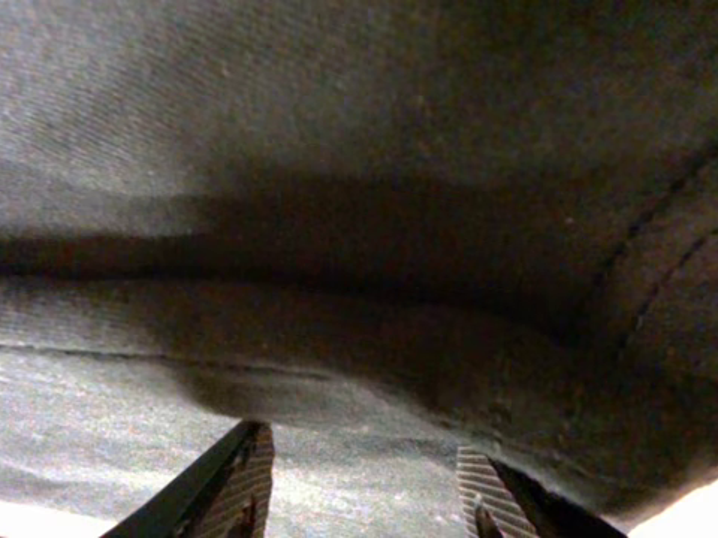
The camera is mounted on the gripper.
Could you estimate how far the spot at x=415, y=465 is from the camera (mm)? Format: JSON
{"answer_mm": 104}
Compute the norm of the vector from the spot at x=156, y=260 to the spot at x=415, y=465. Use mm. Format: JSON
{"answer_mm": 68}
Not the pixel distance, the real one: how far is the spot at x=223, y=511 from the spot at x=118, y=183 (mm)? Format: JSON
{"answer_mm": 49}
